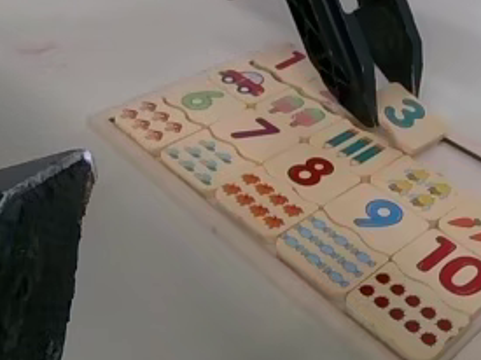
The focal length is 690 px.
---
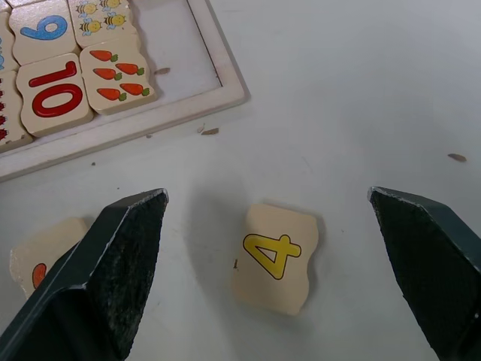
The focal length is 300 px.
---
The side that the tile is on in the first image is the right.
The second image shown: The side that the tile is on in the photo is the left.
